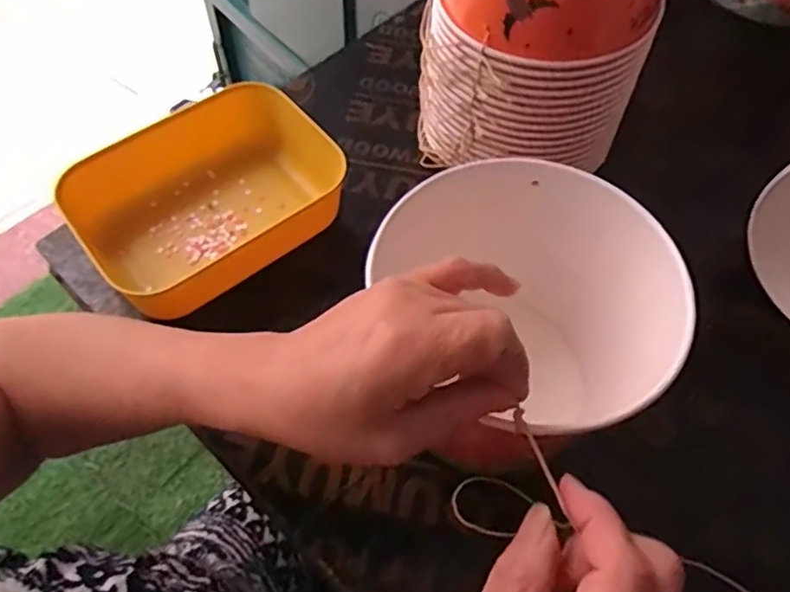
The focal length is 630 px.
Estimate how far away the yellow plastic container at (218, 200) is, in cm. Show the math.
Endpoints: (92, 263), (317, 124)
Actual span ≈ 20.4 cm
Span in the image = sqrt((317 - 92)^2 + (263 - 124)^2) = 264 px
Depth = focal length * actual span / span in the image = 630 * 20.4 / 264 = 48.7 cm
